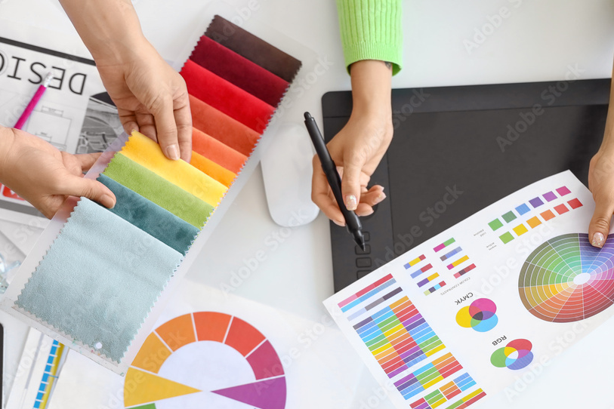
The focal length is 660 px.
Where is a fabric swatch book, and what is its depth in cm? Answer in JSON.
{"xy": [151, 206], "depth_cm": 61.6}
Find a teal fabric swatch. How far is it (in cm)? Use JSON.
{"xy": [99, 279], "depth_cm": 60.3}
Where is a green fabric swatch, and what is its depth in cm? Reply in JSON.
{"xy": [158, 190], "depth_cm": 62.3}
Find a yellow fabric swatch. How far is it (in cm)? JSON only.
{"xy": [173, 169], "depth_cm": 63.6}
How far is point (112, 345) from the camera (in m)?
0.610
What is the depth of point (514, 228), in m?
0.662
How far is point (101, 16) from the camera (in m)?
0.630
